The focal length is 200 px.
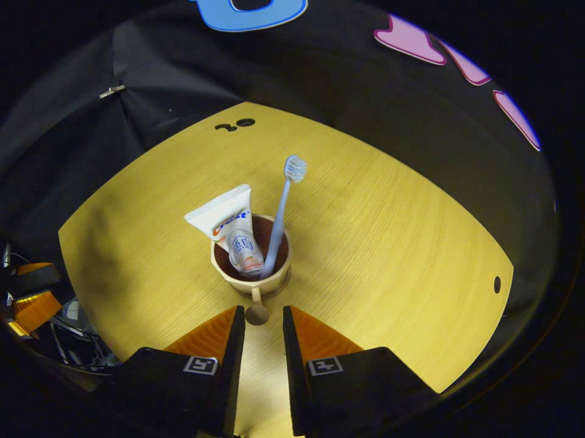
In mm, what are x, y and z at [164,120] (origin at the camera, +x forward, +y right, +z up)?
(615, -531, 504)

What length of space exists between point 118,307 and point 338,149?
1.956 ft

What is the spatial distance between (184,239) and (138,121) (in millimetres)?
729

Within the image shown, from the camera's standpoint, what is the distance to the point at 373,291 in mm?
258

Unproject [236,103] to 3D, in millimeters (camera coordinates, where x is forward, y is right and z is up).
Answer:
(572, -184, 480)

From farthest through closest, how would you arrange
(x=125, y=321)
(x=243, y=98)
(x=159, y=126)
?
(x=159, y=126) > (x=243, y=98) > (x=125, y=321)

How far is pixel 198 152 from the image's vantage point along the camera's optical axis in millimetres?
407

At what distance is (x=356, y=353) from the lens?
69 mm

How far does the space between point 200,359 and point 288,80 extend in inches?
22.51

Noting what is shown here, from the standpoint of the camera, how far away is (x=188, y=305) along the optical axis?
230mm

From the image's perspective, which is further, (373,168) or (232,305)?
(373,168)

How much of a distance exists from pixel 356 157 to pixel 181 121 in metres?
0.739

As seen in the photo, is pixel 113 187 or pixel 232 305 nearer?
pixel 232 305

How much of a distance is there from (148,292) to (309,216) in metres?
0.308

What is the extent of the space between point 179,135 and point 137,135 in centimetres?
38.7

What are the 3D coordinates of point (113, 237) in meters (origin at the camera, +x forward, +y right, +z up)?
(0.286, -0.380, -0.043)

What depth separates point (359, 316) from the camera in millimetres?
237

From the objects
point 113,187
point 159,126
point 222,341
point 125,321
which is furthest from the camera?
point 159,126

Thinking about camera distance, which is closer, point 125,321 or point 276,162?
point 125,321

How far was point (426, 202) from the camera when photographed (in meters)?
0.361

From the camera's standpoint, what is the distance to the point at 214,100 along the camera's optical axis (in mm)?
555

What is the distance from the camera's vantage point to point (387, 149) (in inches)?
16.52

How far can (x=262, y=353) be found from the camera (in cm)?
20.0
